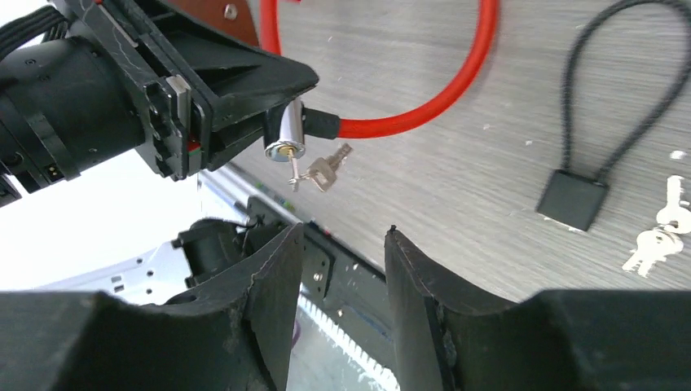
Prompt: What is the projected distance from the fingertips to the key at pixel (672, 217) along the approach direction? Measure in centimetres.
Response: Approximately 3.8 centimetres

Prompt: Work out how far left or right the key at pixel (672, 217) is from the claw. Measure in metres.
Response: 0.193 metres to the right

